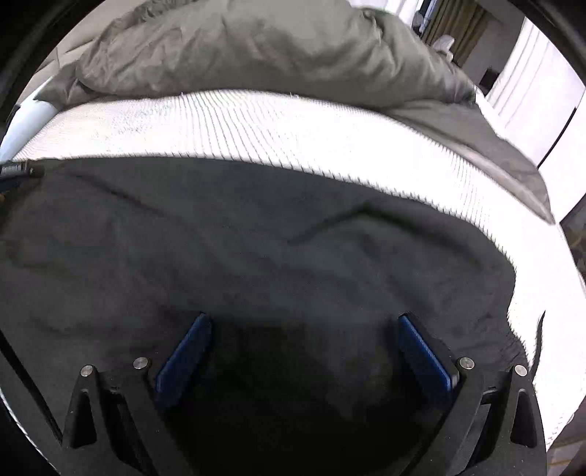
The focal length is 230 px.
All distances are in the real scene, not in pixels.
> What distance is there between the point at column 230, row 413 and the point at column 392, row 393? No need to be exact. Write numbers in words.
Eight centimetres.
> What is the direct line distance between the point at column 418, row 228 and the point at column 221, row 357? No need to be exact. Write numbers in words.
Fifteen centimetres.
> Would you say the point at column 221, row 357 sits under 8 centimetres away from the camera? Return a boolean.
False
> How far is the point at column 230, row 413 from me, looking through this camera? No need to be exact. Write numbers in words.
Eight centimetres.
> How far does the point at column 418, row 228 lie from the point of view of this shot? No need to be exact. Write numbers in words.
Fifteen centimetres.
